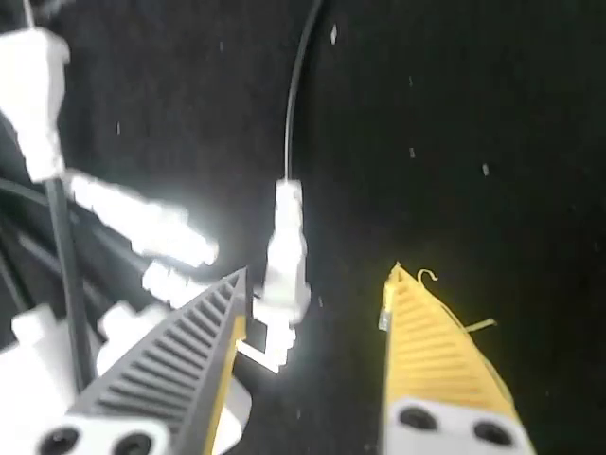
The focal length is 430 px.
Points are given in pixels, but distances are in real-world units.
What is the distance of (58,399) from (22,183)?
67 mm

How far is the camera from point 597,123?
13.1cm

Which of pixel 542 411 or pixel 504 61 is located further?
pixel 542 411

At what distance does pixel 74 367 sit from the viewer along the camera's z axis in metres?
0.129

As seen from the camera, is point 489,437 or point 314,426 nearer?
point 489,437

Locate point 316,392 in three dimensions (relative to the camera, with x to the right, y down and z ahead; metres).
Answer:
(0.009, 0.060, 0.150)

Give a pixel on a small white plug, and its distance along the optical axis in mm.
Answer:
(285, 257), 127 mm

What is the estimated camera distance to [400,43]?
128mm

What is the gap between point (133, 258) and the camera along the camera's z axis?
0.459 feet

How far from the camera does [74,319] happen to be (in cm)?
13.2

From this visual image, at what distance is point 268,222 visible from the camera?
13.8cm

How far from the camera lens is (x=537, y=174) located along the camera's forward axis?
13.4 centimetres

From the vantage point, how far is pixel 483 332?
14.4cm

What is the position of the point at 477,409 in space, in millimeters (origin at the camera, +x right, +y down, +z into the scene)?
(33, 33, 77)

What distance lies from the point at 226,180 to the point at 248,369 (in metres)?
0.065

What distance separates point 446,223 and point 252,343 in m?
0.075

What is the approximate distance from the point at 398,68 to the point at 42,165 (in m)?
0.108
